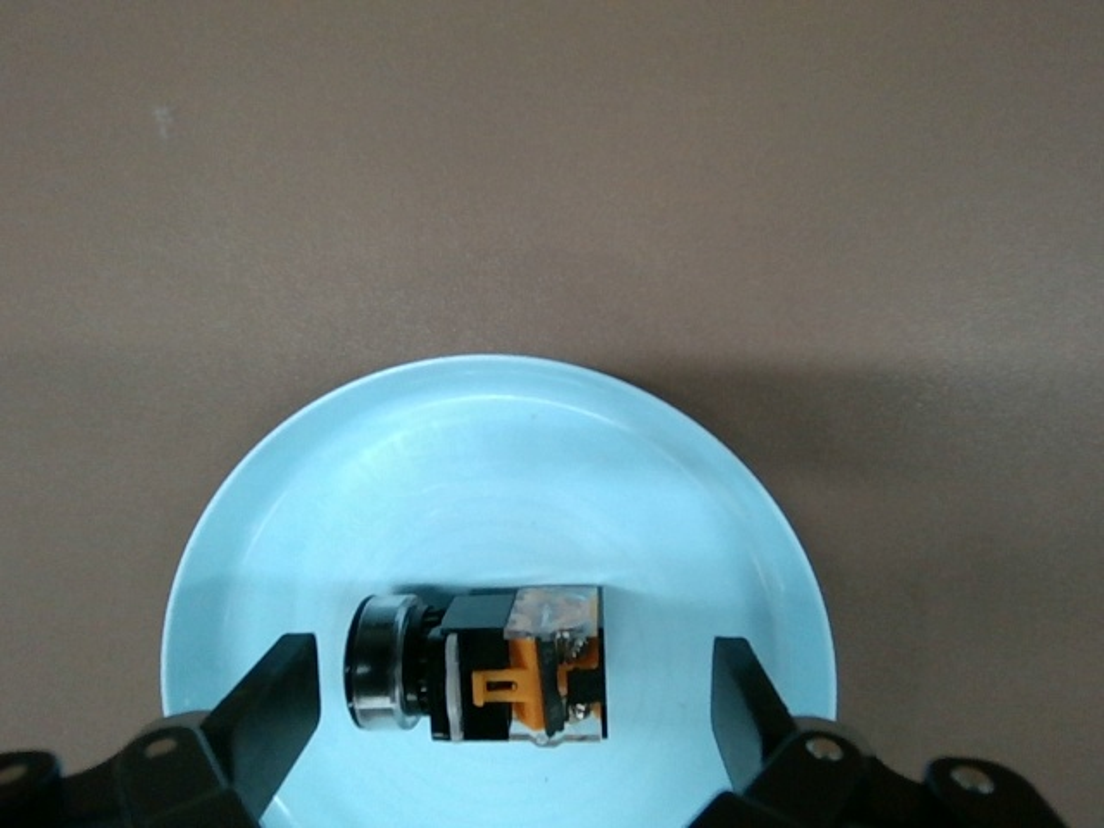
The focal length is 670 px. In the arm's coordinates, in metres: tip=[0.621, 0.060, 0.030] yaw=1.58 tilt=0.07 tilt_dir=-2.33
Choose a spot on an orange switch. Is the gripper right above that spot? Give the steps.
Orange switch: pixel (501, 685)
Going straight down, the gripper lands at: (515, 674)
Error right in the picture: about -0.004 m
Error up in the picture: about -0.003 m
Picture right, in the arm's axes = (cos(yaw), sin(yaw)) = (cos(1.58), sin(1.58)) = (-0.009, 1.000)
Picture up, in the arm's axes = (-sin(yaw), cos(yaw)) = (-1.000, -0.009)
Move = error right * picture right + error up * picture up = -0.004 * (-0.009, 1.000) + (-0.003) * (-1.000, -0.009) = (0.003, -0.004) m
New position = tip + move = (0.621, 0.060) + (0.003, -0.004) = (0.624, 0.056) m
Distance to move = sqrt(0.003^2 + (-0.004)^2) = 0.005 m
Lined up (within 0.02 m)? 0.005 < 0.02, so yes
